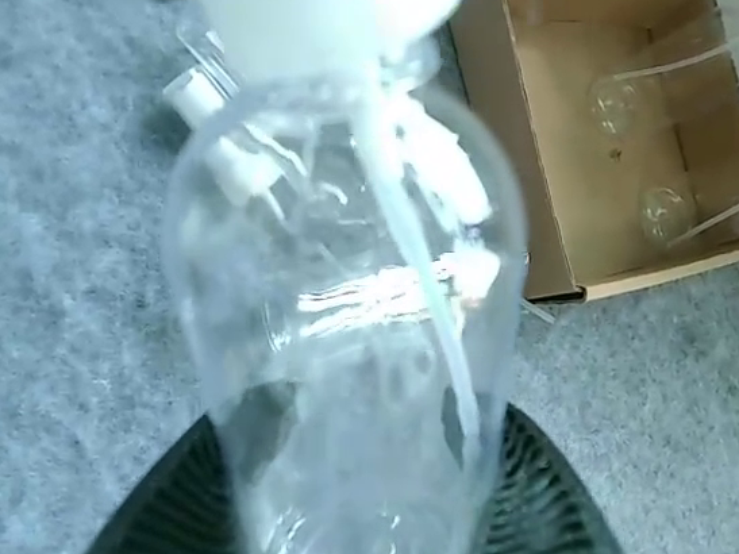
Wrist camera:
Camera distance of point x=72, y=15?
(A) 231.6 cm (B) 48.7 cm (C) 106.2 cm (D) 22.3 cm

D

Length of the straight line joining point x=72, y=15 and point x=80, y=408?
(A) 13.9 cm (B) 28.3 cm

A

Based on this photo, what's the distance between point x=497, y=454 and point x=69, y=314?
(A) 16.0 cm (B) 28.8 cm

A

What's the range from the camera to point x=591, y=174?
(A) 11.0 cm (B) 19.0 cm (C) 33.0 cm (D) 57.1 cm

C

